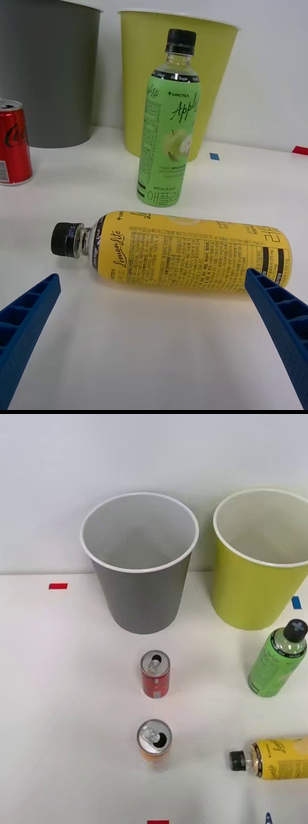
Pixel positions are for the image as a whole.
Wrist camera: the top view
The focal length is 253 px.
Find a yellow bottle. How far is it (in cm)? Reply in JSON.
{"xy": [187, 252], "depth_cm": 20.4}
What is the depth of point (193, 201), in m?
0.377
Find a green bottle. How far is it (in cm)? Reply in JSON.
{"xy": [169, 134], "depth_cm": 29.2}
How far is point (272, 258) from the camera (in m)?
0.208
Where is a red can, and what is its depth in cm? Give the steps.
Position in the image: (13, 151)
Edge pixels: (16, 101), (16, 183)
Apparent size = 183 - 101 = 82 px
True size ≈ 11.1 cm
Depth = focal length × true size / apparent size = 253 × 11.1 / 82 = 34.2 cm
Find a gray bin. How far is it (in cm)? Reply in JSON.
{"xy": [51, 71], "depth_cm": 40.8}
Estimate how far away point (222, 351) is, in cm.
19.4
